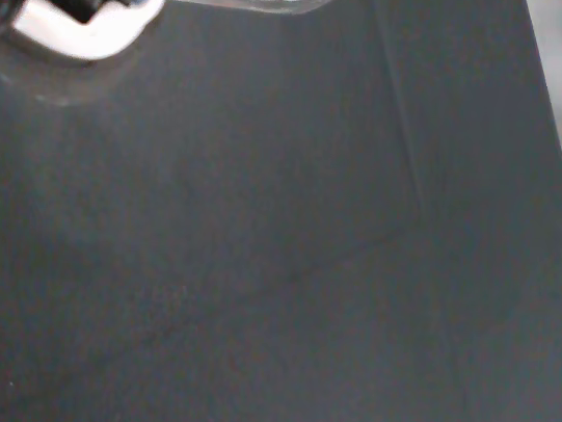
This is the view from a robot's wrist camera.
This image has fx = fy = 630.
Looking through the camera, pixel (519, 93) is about 692 mm away.
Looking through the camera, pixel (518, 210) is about 653 mm away.
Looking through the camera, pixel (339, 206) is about 456 mm away.
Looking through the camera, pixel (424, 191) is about 536 mm away.
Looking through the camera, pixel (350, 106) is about 481 mm away.
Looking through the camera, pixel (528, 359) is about 623 mm away.
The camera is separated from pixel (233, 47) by 403 mm.
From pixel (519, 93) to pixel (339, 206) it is 342 mm.
